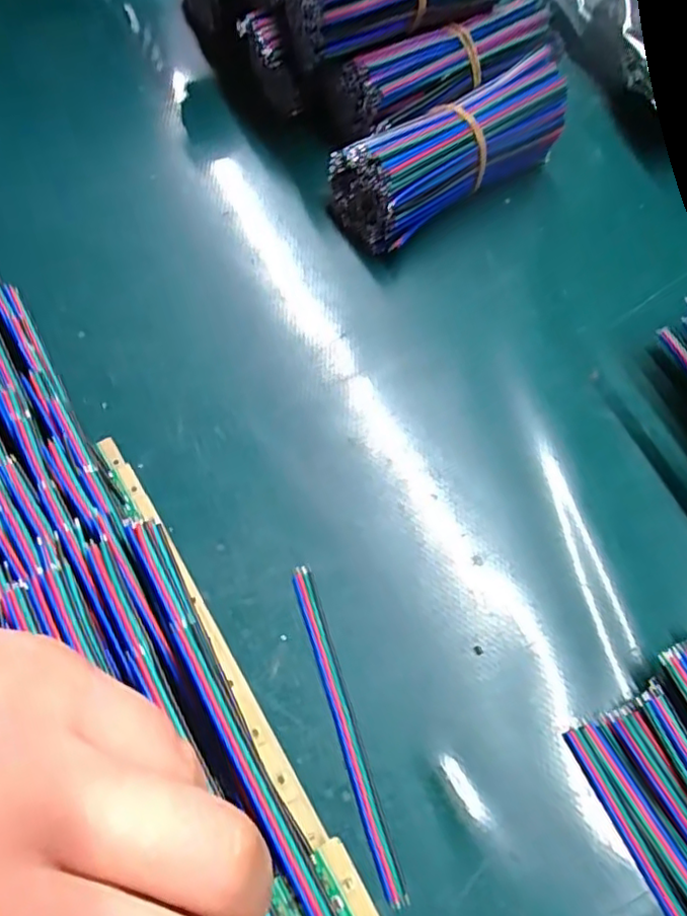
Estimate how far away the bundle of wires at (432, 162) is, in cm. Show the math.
Edges: (332, 213), (566, 95)
True size ≈ 11.1 cm
Size in the image = √((566 - 332)² + (213 - 95)²) = 262 px
Focal length ≈ 640 px
Distance from the camera = focal length · true size / size in the image = 640 · 11.1 / 262 = 27.1 cm
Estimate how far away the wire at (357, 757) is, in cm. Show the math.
Edges: (297, 568), (399, 909)
True size ≈ 10.9 cm
Size in the image = √((399 - 297)² + (909 - 568)²) = 356 px
Distance from the camera = focal length · true size / size in the image = 640 · 10.9 / 356 = 19.6 cm
